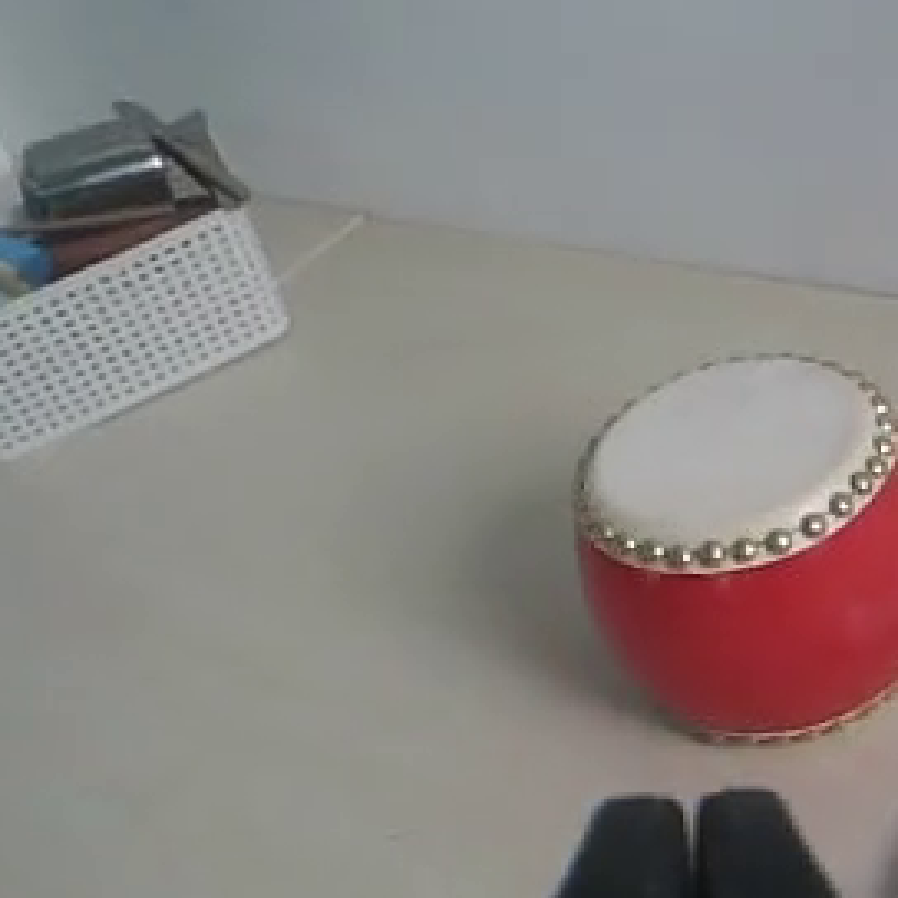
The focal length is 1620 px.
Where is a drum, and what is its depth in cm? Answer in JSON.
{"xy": [767, 562], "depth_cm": 56.7}
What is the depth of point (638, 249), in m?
0.98
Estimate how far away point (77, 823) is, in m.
0.72
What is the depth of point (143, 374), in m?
1.01
